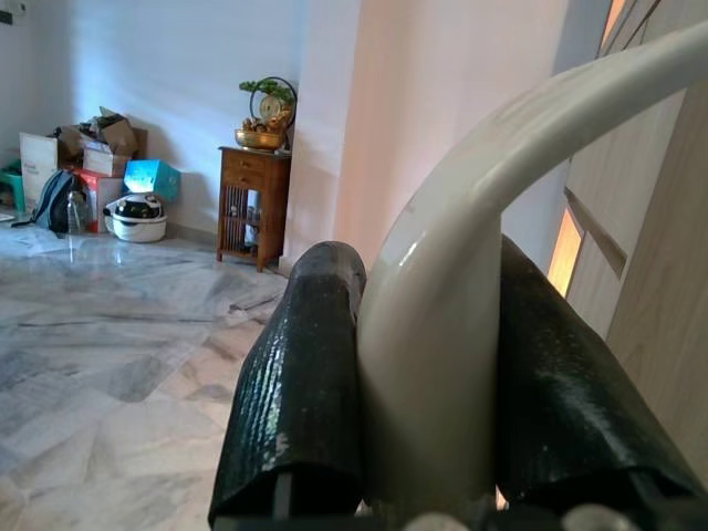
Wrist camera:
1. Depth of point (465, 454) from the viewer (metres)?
0.062 m
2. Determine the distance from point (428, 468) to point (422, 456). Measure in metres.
0.002 m
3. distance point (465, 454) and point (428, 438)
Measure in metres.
0.006 m
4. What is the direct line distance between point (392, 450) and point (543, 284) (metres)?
0.035 m
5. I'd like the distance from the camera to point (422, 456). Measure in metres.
0.062 m
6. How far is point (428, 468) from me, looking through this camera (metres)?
0.062 m
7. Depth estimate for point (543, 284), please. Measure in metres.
0.070 m
